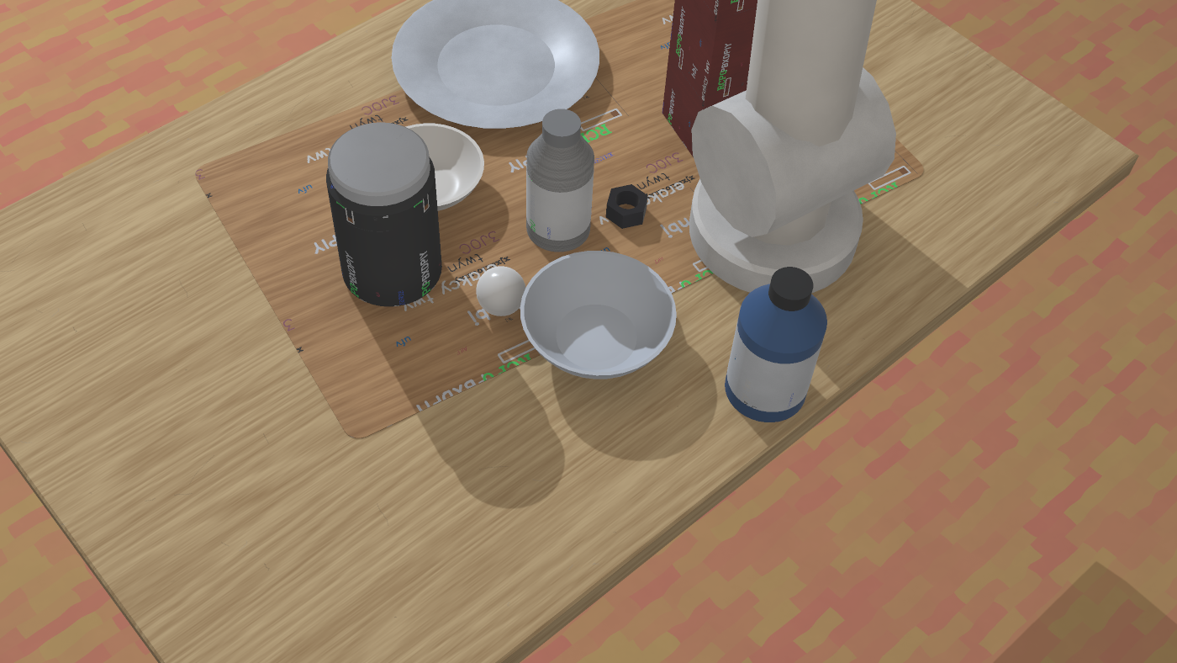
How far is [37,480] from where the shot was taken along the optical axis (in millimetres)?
998

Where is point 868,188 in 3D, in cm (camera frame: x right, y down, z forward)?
(24.6, -12.6, 120.0)

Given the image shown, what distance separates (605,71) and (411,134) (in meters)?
0.302

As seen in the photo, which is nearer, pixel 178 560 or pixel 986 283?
pixel 178 560

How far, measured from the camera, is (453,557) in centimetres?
97.4

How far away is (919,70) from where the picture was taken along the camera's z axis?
4.242 ft

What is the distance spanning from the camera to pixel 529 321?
106.3 cm

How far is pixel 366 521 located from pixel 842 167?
0.444m

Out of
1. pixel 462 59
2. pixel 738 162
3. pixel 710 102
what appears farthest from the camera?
pixel 462 59

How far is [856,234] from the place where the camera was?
3.682 feet

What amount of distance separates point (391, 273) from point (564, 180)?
0.154m

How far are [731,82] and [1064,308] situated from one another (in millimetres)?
1057

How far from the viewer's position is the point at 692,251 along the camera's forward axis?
1.149 m

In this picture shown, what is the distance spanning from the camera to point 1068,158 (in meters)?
1.231

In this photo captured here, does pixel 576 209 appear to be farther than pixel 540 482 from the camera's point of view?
Yes

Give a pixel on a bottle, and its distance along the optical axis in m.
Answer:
(559, 183), 1.075 m

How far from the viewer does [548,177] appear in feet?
3.522

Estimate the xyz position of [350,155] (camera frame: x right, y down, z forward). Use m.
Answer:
(-0.176, -0.131, 1.014)
